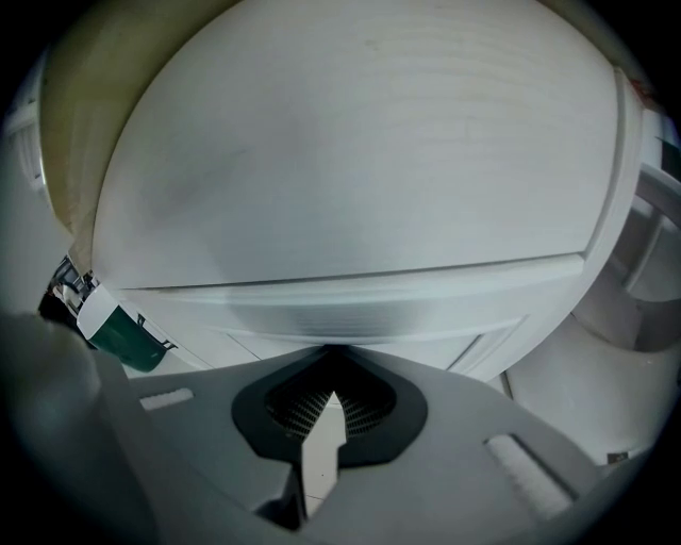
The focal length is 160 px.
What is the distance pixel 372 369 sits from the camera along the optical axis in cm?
7.2

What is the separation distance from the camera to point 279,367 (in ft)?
0.235

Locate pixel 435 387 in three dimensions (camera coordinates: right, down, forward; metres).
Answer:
(0.041, 0.053, 0.054)

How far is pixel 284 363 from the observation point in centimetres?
7.6

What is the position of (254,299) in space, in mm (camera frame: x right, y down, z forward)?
(-57, 22, 97)

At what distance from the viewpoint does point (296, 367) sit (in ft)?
0.238

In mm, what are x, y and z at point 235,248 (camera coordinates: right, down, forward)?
(-61, -10, 83)

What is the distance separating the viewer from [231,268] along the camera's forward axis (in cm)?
9.2

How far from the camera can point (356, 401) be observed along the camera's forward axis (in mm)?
77

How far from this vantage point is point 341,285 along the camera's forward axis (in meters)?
0.088

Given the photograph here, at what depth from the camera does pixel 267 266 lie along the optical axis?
0.088m

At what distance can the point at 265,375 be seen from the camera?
0.063m

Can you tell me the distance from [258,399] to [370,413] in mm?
56

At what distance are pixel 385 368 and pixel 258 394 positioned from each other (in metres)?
0.060

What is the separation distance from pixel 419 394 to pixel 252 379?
7.2 centimetres

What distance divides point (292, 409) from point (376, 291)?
75mm
